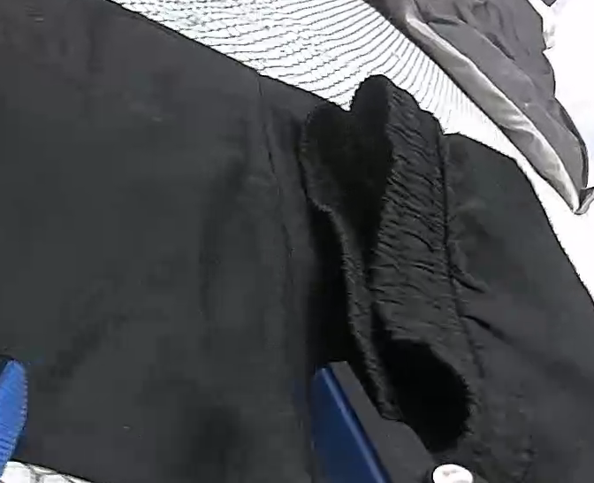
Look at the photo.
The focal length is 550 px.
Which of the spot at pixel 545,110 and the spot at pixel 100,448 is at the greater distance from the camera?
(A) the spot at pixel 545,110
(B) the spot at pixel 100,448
(A) the spot at pixel 545,110
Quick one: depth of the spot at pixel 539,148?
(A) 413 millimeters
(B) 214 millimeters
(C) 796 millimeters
(C) 796 millimeters
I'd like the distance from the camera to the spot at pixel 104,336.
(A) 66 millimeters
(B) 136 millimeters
(B) 136 millimeters
